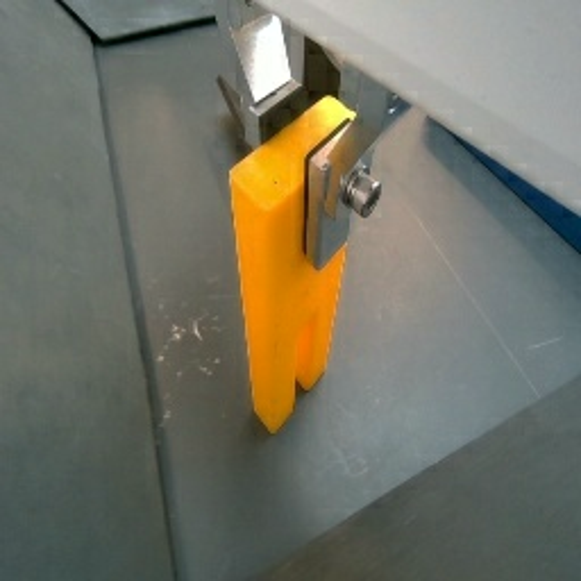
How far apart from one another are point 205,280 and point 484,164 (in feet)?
0.954

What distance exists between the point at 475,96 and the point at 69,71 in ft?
1.419

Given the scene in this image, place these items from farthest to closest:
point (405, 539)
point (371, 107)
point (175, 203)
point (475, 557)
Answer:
point (175, 203)
point (405, 539)
point (475, 557)
point (371, 107)

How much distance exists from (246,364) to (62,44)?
0.360 meters

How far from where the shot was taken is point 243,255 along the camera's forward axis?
0.148 m

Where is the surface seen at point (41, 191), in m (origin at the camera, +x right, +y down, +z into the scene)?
(-0.178, -0.054, 0.257)

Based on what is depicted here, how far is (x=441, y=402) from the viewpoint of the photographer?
9.51 inches

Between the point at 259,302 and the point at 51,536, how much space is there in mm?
122

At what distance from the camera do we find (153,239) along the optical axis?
1.006 feet

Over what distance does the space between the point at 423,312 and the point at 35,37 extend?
0.429 meters

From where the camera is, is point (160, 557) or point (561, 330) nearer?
point (160, 557)

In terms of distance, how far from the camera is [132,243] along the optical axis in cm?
30.4

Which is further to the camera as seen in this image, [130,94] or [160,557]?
[130,94]

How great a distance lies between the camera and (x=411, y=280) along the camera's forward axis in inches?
11.41

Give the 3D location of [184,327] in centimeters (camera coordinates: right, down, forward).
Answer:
(-7.5, 2.1, 26.7)

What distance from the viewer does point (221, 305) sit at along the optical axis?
276 millimetres

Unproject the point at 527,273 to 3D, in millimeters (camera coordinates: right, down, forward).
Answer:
(204, -11, 294)

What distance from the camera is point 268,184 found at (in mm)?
126

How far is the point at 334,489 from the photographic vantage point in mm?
216

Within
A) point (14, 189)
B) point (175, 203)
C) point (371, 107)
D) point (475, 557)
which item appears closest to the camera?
point (371, 107)

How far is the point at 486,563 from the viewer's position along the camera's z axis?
151 millimetres

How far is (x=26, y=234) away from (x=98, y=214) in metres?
0.065
